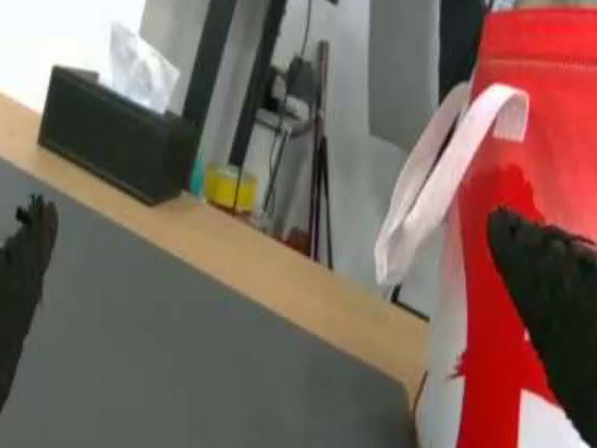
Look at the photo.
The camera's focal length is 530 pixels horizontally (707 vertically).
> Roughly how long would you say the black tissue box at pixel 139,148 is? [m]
That's around 0.237 m.
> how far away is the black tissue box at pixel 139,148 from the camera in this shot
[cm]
Estimated at 75.6 cm.
